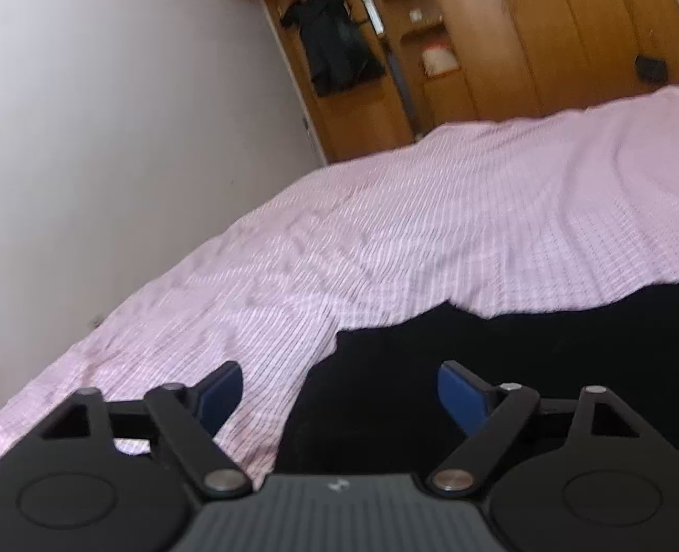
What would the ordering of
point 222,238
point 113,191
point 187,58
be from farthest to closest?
point 187,58 → point 113,191 → point 222,238

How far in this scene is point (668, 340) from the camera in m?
0.196

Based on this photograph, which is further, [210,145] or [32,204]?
[210,145]

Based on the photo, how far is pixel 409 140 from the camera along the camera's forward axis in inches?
122.94

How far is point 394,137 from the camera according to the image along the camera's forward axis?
3.190m

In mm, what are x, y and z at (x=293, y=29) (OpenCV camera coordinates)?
(-445, -2354, 3201)

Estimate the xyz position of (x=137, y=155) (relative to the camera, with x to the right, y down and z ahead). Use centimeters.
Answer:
(-119.5, -71.4, 202.8)

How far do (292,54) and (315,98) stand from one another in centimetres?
52.9

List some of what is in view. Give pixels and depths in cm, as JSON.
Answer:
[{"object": "white wall", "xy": [71, 106], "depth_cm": 163.1}, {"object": "garment", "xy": [571, 348], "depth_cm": 24.2}]

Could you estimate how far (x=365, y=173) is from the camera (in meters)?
1.099

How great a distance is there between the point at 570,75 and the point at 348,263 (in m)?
2.408

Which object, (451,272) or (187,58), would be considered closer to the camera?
(451,272)

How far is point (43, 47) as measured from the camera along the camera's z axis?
4.661 feet

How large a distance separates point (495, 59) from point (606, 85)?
77.2 centimetres

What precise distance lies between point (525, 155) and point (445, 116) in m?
2.183

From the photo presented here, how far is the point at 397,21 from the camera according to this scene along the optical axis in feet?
8.973

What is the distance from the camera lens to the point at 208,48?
8.424 feet

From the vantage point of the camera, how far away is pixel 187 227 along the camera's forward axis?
2.320 m
